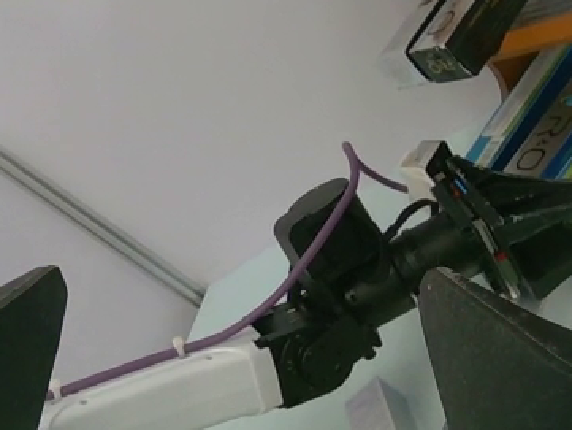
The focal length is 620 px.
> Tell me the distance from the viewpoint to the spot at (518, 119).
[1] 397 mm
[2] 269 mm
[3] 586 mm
3
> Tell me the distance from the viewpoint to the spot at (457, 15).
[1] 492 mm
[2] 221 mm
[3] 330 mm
1
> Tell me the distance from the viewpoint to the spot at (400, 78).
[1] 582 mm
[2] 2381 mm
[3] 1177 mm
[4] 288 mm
1
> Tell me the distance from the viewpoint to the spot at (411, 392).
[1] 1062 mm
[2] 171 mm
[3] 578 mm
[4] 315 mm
3
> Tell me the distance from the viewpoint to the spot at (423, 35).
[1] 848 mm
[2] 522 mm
2
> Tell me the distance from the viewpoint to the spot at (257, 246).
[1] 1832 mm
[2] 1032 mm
2
